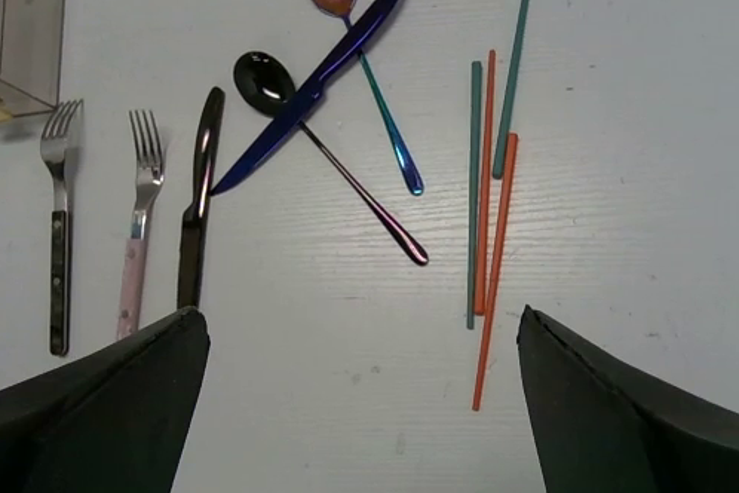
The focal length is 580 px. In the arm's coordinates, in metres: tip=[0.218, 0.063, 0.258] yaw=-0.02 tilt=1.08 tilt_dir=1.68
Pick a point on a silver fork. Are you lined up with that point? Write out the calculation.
Silver fork: pixel (150, 156)
Where the gripper would land, going straight down: (461, 350)
Offset right in the image ≈ -0.243 m
Offset up in the image ≈ 0.149 m
Image right, in the arm's axes = (cos(yaw), sin(yaw)) = (cos(-0.02), sin(-0.02)) = (1.000, -0.020)
Image up, in the arm's axes = (-sin(yaw), cos(yaw)) = (0.020, 1.000)
Move = offset right × image right + offset up × image up = -0.243 × (1.000, -0.020) + 0.149 × (0.020, 1.000) = (-0.240, 0.154) m
Goal = tip + move = (0.218, 0.063) + (-0.240, 0.154) = (-0.022, 0.217) m
Distance to move = √((-0.240)² + 0.154²) = 0.285 m
Lined up (within 0.02 m)? 0.285 ≥ 0.02, so no
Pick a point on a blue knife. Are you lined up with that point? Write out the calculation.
Blue knife: pixel (307, 94)
Where the gripper would land, going straight down: (461, 350)
Offset right in the image ≈ -0.110 m
Offset up in the image ≈ 0.187 m
Image right, in the arm's axes = (cos(yaw), sin(yaw)) = (cos(-0.02), sin(-0.02)) = (1.000, -0.020)
Image up, in the arm's axes = (-sin(yaw), cos(yaw)) = (0.020, 1.000)
Move = offset right × image right + offset up × image up = -0.110 × (1.000, -0.020) + 0.187 × (0.020, 1.000) = (-0.106, 0.189) m
Goal = tip + move = (0.218, 0.063) + (-0.106, 0.189) = (0.112, 0.252) m
Distance to move = √((-0.106)² + 0.189²) = 0.217 m
Lined up (within 0.02 m)? 0.217 ≥ 0.02, so no
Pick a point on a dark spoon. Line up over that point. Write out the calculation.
Dark spoon: pixel (261, 79)
Where the gripper would land, going straight down: (461, 350)
Offset right in the image ≈ -0.142 m
Offset up in the image ≈ 0.196 m
Image right, in the arm's axes = (cos(yaw), sin(yaw)) = (cos(-0.02), sin(-0.02)) = (1.000, -0.020)
Image up, in the arm's axes = (-sin(yaw), cos(yaw)) = (0.020, 1.000)
Move = offset right × image right + offset up × image up = -0.142 × (1.000, -0.020) + 0.196 × (0.020, 1.000) = (-0.138, 0.199) m
Goal = tip + move = (0.218, 0.063) + (-0.138, 0.199) = (0.080, 0.262) m
Distance to move = √((-0.138)² + 0.199²) = 0.242 m
Lined up before moving (within 0.02 m)? 0.242 ≥ 0.02, so no
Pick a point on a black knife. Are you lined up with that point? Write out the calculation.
Black knife: pixel (209, 129)
Where the gripper would land, going straight down: (461, 350)
Offset right in the image ≈ -0.191 m
Offset up in the image ≈ 0.167 m
Image right, in the arm's axes = (cos(yaw), sin(yaw)) = (cos(-0.02), sin(-0.02)) = (1.000, -0.020)
Image up, in the arm's axes = (-sin(yaw), cos(yaw)) = (0.020, 1.000)
Move = offset right × image right + offset up × image up = -0.191 × (1.000, -0.020) + 0.167 × (0.020, 1.000) = (-0.188, 0.171) m
Goal = tip + move = (0.218, 0.063) + (-0.188, 0.171) = (0.030, 0.234) m
Distance to move = √((-0.188)² + 0.171²) = 0.254 m
Lined up (within 0.02 m)? 0.254 ≥ 0.02, so no
